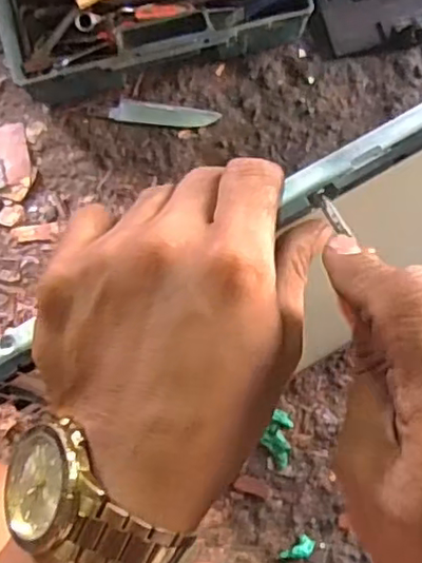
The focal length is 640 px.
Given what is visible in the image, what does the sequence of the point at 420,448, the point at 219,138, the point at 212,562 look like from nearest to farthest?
the point at 420,448, the point at 212,562, the point at 219,138

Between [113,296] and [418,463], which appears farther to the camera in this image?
[113,296]

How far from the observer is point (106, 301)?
21.3cm

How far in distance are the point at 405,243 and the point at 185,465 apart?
649mm

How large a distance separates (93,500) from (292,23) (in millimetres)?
808

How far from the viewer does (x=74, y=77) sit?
0.853 m

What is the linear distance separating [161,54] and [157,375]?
0.766 meters

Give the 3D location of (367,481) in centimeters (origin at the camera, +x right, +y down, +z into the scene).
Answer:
(5.2, 6.6, 21.2)

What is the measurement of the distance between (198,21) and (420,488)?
0.811 m

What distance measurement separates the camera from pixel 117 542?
0.211 m

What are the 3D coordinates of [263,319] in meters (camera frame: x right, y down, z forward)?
(0.017, 0.013, 0.210)

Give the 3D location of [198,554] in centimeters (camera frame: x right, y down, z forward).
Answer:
(-1.3, 30.5, 73.0)

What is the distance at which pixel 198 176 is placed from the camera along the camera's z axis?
9.61 inches

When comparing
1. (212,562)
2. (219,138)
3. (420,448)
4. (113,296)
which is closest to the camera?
(420,448)

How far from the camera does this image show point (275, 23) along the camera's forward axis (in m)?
0.876

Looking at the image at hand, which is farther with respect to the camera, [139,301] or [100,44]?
[100,44]

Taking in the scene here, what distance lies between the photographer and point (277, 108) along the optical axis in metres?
0.908

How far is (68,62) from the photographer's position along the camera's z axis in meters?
0.898

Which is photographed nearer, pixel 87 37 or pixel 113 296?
pixel 113 296

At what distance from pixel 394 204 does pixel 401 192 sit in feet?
0.054

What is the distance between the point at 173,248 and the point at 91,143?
0.735 metres

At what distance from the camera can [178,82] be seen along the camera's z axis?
3.027 ft

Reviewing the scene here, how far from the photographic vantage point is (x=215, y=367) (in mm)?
206
